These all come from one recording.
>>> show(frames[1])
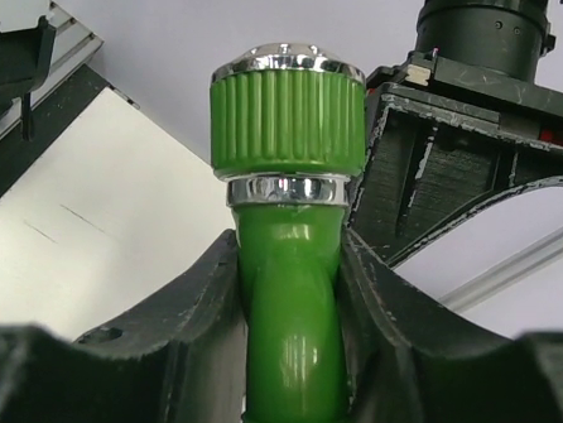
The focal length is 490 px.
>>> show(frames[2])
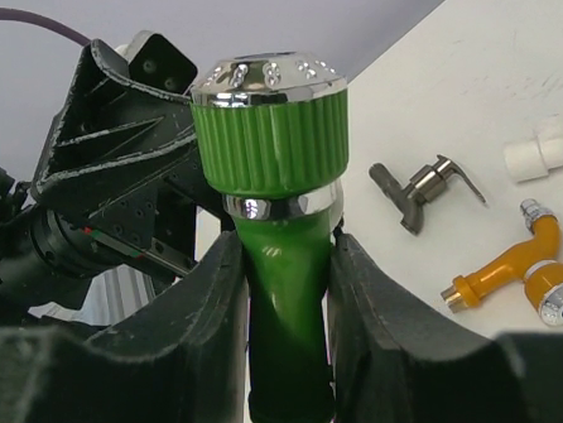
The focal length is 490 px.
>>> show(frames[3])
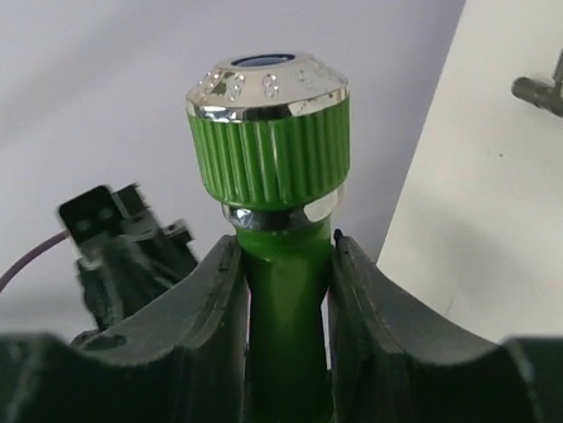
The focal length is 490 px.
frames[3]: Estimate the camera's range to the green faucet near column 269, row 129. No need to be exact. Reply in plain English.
The green faucet near column 269, row 129 is at a depth of 10 cm.
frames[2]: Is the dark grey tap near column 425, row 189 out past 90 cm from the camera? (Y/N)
N
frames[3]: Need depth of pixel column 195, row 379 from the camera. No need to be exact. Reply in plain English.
The image puts pixel column 195, row 379 at a depth of 6 cm.
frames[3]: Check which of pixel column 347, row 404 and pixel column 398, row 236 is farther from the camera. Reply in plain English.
Given pixel column 347, row 404 and pixel column 398, row 236, the farther one from the lens is pixel column 398, row 236.
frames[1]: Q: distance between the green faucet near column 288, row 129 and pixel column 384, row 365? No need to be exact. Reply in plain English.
Taking depth into account, the green faucet near column 288, row 129 and pixel column 384, row 365 are 5 cm apart.
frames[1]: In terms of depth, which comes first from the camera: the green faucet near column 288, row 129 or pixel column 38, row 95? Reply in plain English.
Looking at the green faucet near column 288, row 129 and pixel column 38, row 95, what sits nearer the lens is the green faucet near column 288, row 129.
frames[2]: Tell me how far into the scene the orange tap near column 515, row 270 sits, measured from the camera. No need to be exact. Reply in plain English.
From where the picture was taken, the orange tap near column 515, row 270 is about 37 cm away.
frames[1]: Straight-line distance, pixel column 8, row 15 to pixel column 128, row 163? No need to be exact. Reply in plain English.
Pixel column 8, row 15 and pixel column 128, row 163 are 25 cm apart.
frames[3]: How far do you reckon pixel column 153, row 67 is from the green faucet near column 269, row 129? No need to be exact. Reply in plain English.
In the real scene, pixel column 153, row 67 and the green faucet near column 269, row 129 are separated by 61 cm, point to point.
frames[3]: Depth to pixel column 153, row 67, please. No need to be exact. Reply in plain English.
From the lens, pixel column 153, row 67 is about 66 cm away.
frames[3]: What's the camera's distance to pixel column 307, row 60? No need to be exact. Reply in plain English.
The camera is separated from pixel column 307, row 60 by 11 cm.
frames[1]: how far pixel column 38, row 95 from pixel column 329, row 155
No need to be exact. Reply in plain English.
The distance from pixel column 38, row 95 to pixel column 329, row 155 is 52 cm.
